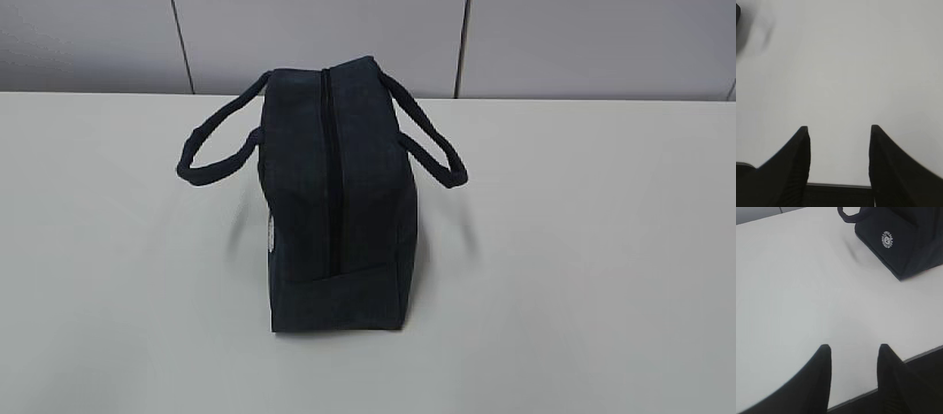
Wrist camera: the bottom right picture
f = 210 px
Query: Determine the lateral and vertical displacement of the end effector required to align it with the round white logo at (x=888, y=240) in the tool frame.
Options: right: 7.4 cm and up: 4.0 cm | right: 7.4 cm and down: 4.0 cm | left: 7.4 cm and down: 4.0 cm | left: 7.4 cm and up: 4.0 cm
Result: right: 7.4 cm and up: 4.0 cm
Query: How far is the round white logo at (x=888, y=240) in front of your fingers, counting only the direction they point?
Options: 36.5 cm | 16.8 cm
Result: 36.5 cm
